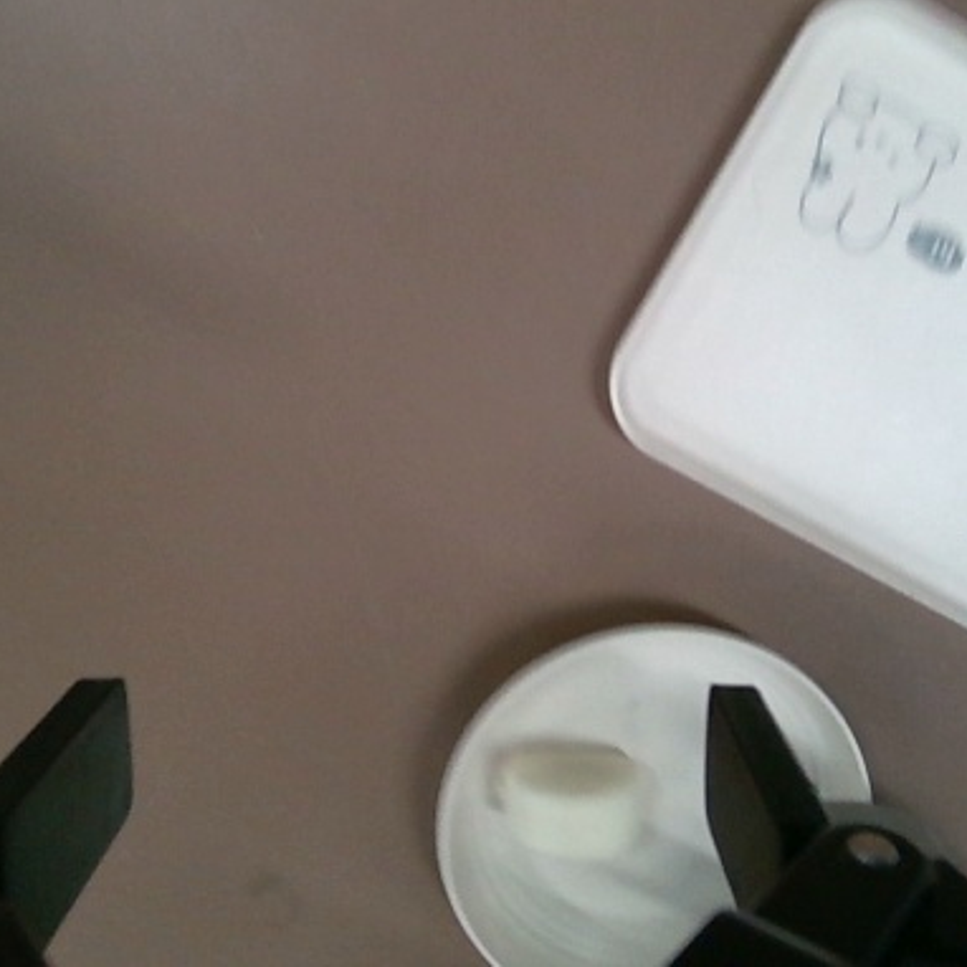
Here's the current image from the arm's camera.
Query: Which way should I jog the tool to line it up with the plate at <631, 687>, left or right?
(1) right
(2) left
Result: 1
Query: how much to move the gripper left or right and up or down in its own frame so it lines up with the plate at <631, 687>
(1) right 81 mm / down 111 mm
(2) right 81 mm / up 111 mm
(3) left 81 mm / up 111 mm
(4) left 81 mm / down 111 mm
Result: 1
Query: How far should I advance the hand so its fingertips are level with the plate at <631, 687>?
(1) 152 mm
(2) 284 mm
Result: 2
